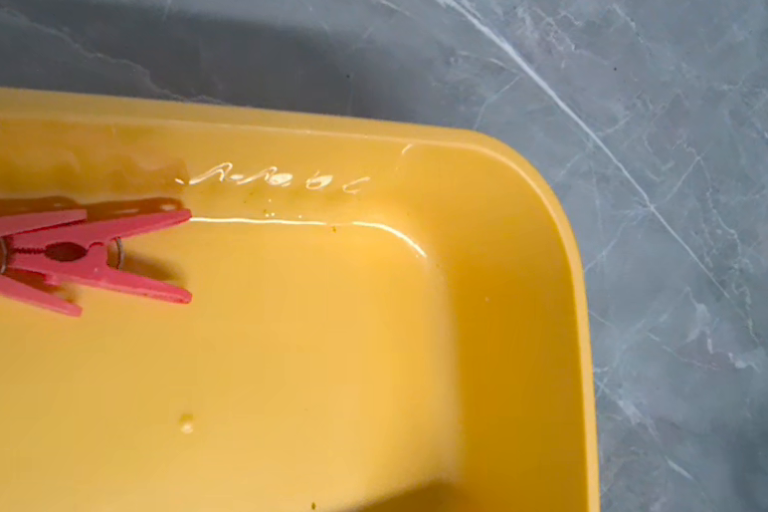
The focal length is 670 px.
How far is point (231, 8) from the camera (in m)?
0.246
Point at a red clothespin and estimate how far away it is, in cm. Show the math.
Pixel: (12, 253)
Opposite edges: (32, 214), (33, 304)
Size in pixels = √((33 − 32)² + (304 − 214)²) = 90 px
True size ≈ 2.5 cm
Depth = focal length × true size / size in pixels = 670 × 2.5 / 90 = 18.6 cm
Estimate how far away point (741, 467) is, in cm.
36.6
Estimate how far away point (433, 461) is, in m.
0.267
